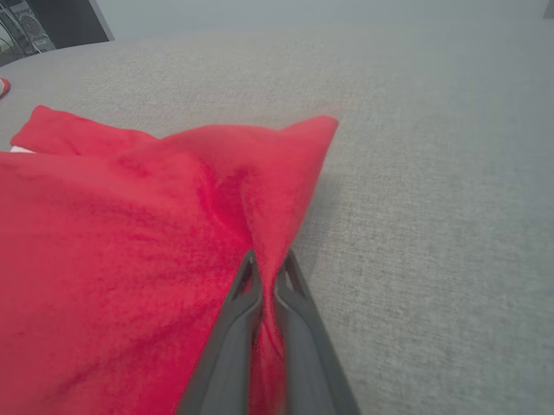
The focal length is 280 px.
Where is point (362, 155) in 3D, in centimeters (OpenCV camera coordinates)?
(4.3, -2.6, 15.0)

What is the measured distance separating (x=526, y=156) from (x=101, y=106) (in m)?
0.29

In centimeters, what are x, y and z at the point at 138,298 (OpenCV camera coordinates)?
(-5.3, 3.5, 10.3)

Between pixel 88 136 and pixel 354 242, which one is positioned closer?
pixel 354 242

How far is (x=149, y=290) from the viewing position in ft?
0.34

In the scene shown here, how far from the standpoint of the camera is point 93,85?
27.8cm

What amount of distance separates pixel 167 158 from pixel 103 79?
0.702 ft

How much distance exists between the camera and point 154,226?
12.0 cm

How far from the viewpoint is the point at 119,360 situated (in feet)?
0.30

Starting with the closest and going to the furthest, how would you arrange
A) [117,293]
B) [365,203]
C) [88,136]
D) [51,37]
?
1. [117,293]
2. [365,203]
3. [88,136]
4. [51,37]

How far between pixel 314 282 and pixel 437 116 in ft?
0.39

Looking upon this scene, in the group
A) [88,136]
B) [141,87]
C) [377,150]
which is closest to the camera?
[377,150]

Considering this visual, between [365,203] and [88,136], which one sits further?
[88,136]

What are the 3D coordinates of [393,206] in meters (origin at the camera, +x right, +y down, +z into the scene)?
(0.051, 0.000, 0.127)

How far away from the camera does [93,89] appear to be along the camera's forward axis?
0.893 ft

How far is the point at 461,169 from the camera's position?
13.5cm

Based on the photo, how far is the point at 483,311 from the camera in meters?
0.10

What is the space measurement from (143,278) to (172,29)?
0.81m

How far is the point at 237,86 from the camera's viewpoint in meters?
0.22

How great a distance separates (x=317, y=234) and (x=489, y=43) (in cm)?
22.0

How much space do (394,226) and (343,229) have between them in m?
0.02

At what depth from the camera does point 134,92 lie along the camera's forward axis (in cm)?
24.7

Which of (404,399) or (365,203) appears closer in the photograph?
(404,399)
